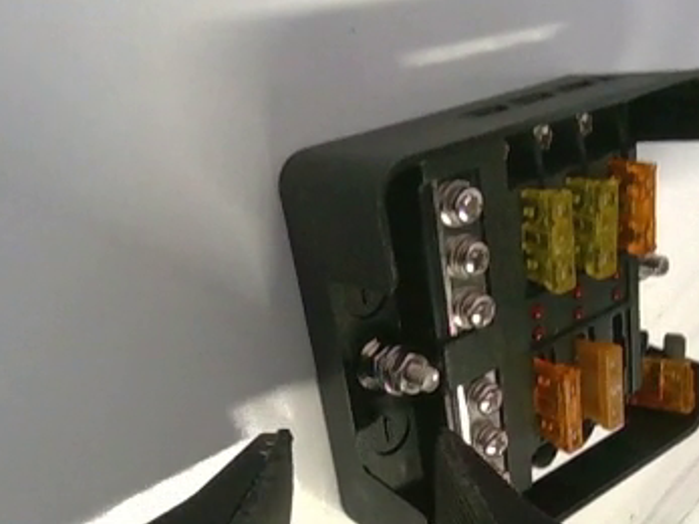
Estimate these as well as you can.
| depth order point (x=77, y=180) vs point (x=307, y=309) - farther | point (x=307, y=309) |
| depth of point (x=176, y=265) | 142 millimetres |
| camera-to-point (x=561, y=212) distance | 150 millimetres |
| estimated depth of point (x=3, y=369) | 127 millimetres |
